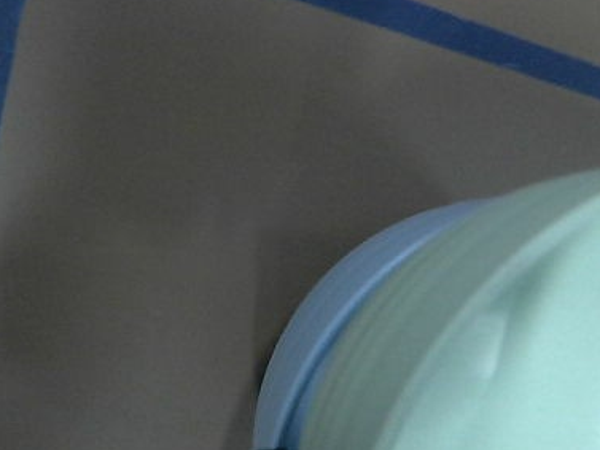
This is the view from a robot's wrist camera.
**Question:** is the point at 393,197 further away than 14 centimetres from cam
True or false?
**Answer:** true

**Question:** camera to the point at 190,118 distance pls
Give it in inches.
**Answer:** 7.6

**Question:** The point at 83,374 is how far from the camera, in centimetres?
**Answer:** 19.8

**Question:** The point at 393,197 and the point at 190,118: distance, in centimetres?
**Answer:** 6.6

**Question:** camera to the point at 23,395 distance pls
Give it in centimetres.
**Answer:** 19.3

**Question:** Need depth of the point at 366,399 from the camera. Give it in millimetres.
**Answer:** 135

